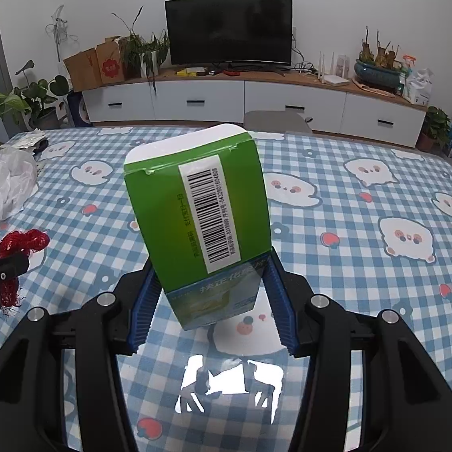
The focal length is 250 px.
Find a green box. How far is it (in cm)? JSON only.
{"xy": [195, 187], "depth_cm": 8.0}
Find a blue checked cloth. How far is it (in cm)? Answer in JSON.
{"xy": [364, 221], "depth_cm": 29.9}
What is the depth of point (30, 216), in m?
0.338
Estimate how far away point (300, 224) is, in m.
0.307
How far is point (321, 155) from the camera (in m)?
0.425
